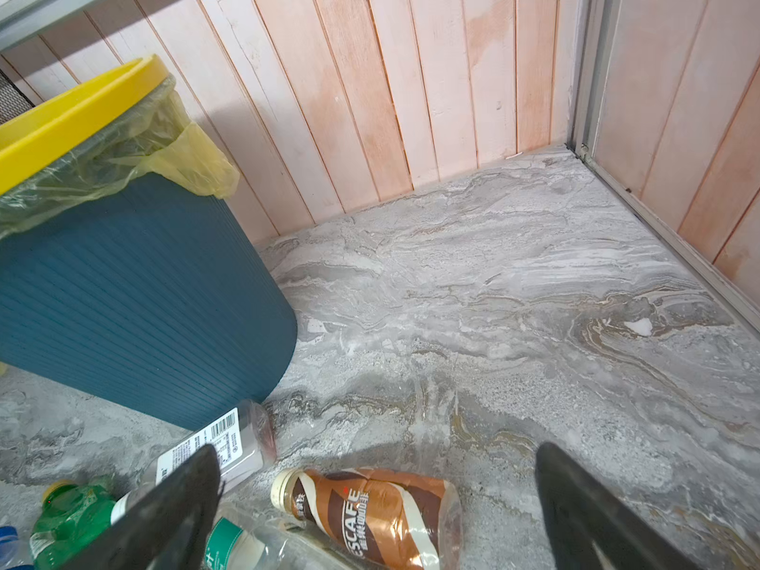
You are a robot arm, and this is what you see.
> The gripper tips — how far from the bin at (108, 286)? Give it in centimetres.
around 23.5 centimeters
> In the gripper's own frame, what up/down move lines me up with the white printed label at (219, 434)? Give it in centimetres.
down 19.4 centimeters
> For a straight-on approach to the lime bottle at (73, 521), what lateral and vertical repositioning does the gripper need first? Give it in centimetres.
left 30.9 centimeters and down 27.0 centimeters
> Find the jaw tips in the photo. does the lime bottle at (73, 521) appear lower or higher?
lower
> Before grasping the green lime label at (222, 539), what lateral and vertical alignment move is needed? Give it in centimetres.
left 12.2 centimeters and down 20.6 centimeters
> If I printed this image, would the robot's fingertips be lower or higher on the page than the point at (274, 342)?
lower
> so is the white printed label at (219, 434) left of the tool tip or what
yes
